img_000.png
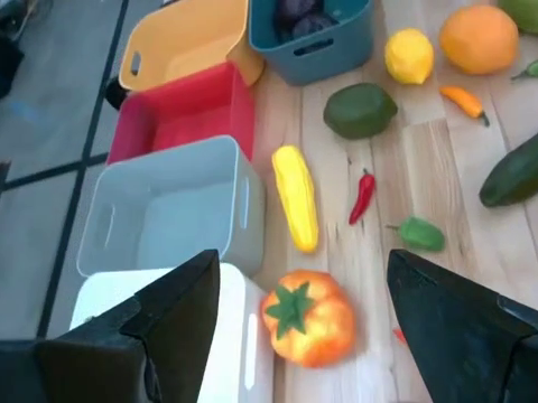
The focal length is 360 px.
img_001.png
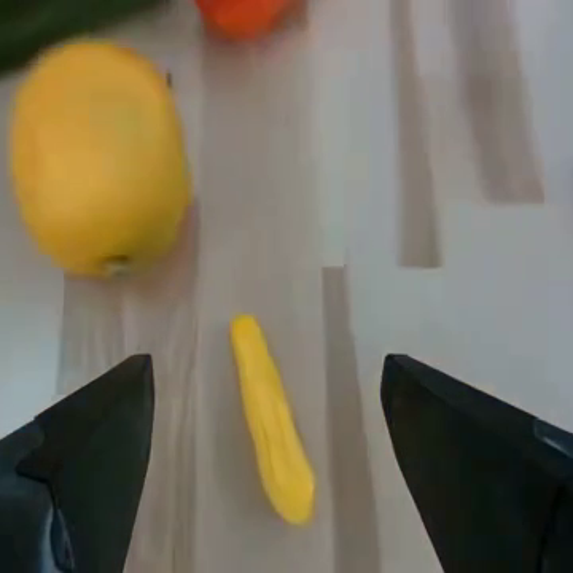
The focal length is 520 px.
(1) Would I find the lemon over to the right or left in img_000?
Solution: right
